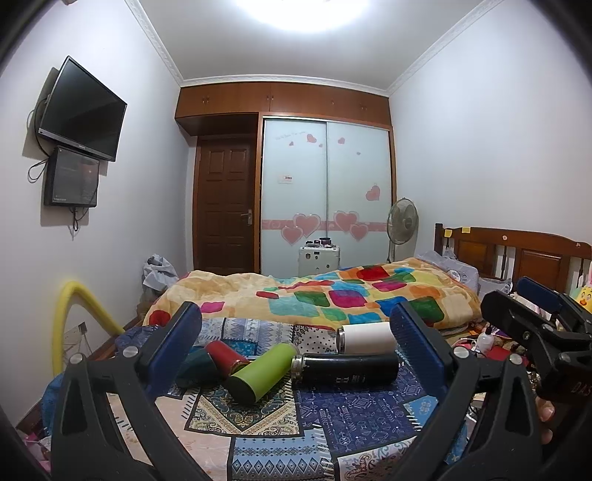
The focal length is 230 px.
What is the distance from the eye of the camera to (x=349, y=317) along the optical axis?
0.817 meters

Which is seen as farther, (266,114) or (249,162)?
(249,162)

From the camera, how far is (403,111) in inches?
80.40

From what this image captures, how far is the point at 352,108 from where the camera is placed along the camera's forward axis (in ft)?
7.511

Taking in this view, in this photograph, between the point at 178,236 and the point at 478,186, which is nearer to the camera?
the point at 478,186

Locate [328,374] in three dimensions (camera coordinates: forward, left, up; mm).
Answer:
(364, -60, -253)

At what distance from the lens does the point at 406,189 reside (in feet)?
7.195

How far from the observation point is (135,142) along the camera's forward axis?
1395 mm

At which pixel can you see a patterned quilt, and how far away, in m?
(332, 414), 0.290 m

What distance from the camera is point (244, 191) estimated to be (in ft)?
9.377

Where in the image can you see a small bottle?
(484, 339)

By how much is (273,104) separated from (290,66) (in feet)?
1.614

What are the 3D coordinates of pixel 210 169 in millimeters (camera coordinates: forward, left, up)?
(2798, 1147, 921)

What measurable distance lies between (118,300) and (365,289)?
1649 millimetres

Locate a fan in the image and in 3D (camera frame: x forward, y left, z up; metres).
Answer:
(403, 222), at (1.905, -0.967, 0.145)

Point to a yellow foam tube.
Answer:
(61,314)

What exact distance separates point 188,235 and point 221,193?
0.722 m

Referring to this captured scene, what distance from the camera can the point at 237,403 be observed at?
0.315 m

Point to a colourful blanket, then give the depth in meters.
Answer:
(314, 296), 0.948 meters

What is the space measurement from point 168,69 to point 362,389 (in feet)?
9.304

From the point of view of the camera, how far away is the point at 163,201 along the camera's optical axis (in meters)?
2.095
